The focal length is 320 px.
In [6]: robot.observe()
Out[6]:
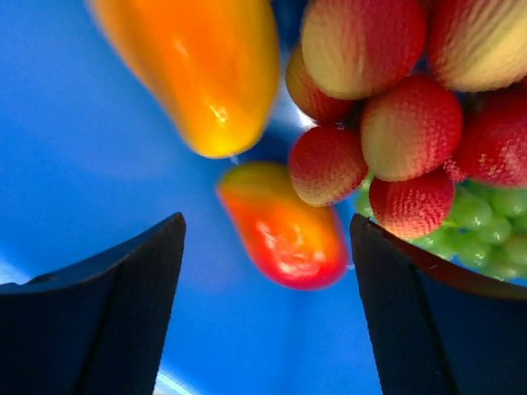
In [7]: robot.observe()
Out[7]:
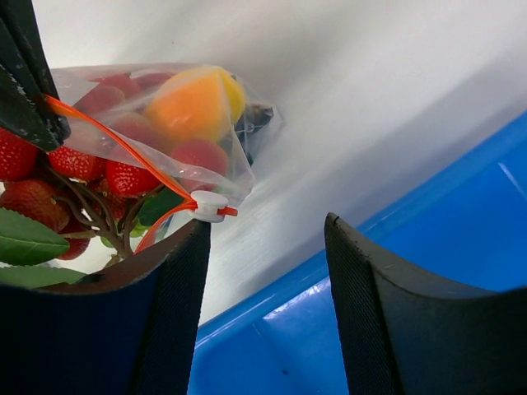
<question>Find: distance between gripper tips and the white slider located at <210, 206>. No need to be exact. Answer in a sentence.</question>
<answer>Measured from the fingertips, the white slider located at <210, 206> is 0.03 meters away.</answer>
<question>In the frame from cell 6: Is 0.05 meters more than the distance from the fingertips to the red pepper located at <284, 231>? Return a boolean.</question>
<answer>True</answer>
